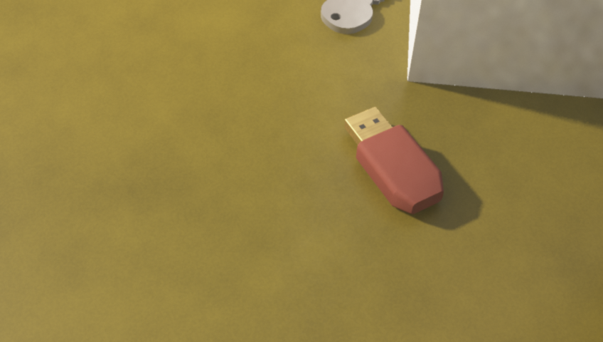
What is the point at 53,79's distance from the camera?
0.272 metres

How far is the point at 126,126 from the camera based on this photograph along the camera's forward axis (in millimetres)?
259

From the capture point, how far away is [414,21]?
10.55 inches

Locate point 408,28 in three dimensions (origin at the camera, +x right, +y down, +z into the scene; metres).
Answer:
(0.041, -0.054, 0.290)

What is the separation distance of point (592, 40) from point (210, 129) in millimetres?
129

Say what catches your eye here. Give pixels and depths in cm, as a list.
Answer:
- USB stick (395, 162): 23.9 cm

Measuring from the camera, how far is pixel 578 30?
247 mm

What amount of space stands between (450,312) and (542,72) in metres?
0.095

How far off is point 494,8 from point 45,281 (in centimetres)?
16.1

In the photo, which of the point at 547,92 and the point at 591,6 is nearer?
the point at 591,6

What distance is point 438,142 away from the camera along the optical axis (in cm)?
25.6

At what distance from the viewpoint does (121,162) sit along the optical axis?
250 mm

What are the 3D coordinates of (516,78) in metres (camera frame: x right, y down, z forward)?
(0.075, -0.032, 0.266)

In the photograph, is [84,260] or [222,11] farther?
[222,11]

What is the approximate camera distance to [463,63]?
26.3cm

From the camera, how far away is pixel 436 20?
250 millimetres

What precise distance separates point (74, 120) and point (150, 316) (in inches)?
3.18
